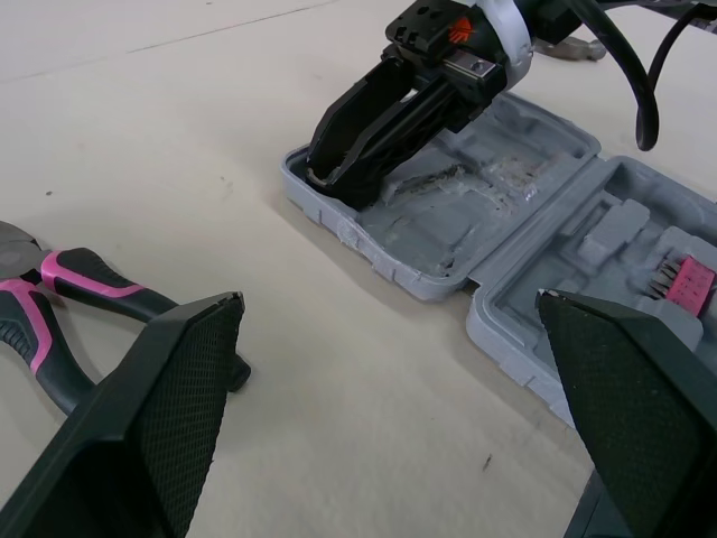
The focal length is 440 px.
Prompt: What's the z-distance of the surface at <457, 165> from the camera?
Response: approx. 27.9 cm

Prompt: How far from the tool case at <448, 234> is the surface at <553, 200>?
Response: approx. 7.3 cm

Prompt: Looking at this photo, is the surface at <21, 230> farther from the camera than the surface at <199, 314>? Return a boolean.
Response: true

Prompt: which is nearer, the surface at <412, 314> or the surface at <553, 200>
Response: the surface at <412, 314>

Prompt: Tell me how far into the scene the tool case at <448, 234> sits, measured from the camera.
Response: approx. 24.2 cm

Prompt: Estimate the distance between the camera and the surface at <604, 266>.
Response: approx. 23.6 cm

